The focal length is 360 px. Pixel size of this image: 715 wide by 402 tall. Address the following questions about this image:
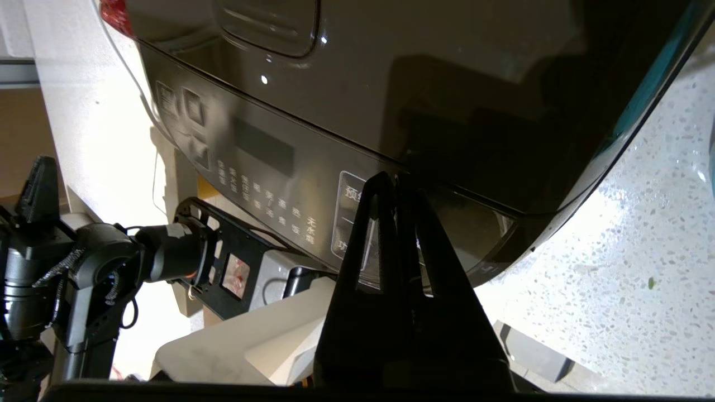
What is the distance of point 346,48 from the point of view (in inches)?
4.59

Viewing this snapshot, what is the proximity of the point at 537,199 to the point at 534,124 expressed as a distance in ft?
0.072

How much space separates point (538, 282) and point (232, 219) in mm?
430

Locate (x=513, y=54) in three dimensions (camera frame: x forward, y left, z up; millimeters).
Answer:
(89, -39, 37)

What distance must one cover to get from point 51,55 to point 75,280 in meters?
0.704

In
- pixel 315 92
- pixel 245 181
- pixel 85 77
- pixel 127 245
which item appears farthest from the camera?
pixel 85 77

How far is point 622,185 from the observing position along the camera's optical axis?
260 mm

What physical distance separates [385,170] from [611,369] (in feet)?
1.009

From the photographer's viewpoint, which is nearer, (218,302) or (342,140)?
(342,140)

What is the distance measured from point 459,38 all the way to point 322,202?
0.085m

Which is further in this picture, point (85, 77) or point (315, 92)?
point (85, 77)

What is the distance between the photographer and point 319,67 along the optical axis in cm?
12.6

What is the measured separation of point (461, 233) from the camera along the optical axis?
4.76 inches

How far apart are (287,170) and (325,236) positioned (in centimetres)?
3.4

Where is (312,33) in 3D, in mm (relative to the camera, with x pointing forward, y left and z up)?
(122, 15, 58)

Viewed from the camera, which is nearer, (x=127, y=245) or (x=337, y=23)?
(x=337, y=23)

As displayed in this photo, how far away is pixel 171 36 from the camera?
17.9 cm

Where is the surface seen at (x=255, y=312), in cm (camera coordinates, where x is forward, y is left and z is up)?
(34.8, 9.8, -10.5)

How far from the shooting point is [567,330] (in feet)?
1.024

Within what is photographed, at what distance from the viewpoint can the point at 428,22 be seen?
0.099 metres

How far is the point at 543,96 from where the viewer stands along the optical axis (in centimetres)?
9.0

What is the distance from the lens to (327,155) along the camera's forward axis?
0.141 meters

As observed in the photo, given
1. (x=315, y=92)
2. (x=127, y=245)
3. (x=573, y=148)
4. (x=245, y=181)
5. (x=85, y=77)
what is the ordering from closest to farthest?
1. (x=573, y=148)
2. (x=315, y=92)
3. (x=245, y=181)
4. (x=127, y=245)
5. (x=85, y=77)
